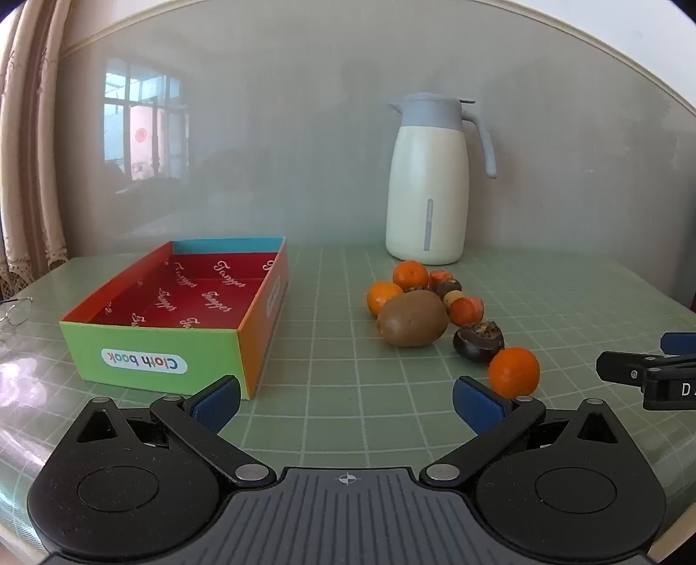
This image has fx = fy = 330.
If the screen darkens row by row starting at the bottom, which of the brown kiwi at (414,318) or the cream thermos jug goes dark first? The brown kiwi.
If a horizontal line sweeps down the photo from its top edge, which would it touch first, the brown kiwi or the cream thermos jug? The cream thermos jug.
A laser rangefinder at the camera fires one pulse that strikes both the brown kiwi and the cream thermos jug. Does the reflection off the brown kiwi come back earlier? Yes.
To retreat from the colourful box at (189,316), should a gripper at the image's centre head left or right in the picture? Right.
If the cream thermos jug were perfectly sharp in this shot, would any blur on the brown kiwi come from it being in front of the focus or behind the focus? In front of the focus.
